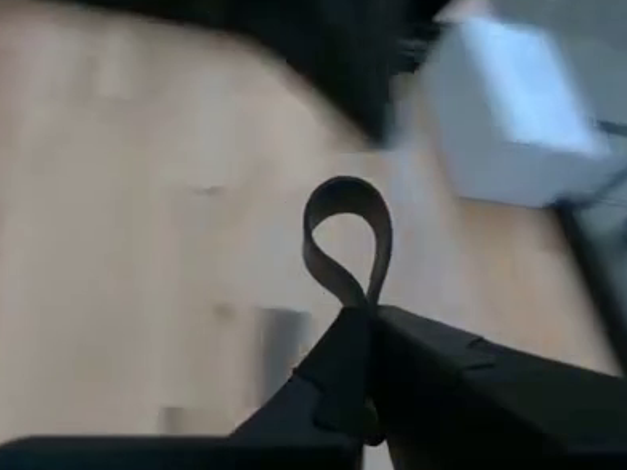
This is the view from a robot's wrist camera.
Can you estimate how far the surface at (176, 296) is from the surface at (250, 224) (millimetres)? about 78 millimetres
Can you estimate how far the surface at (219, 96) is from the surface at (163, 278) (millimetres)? about 174 millimetres
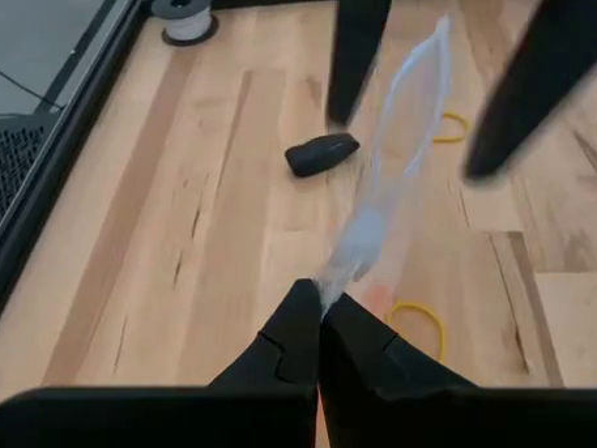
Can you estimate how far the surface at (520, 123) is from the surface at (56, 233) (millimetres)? about 341 millimetres
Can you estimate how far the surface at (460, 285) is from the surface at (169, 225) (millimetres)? about 211 millimetres
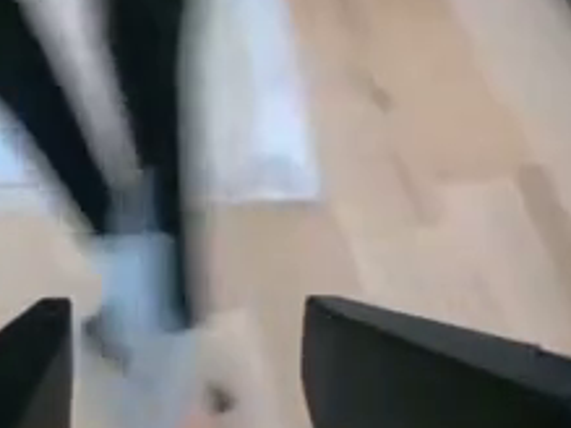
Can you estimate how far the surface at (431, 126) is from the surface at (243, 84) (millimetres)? about 77 millimetres
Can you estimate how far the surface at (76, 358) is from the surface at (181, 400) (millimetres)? about 39 millimetres
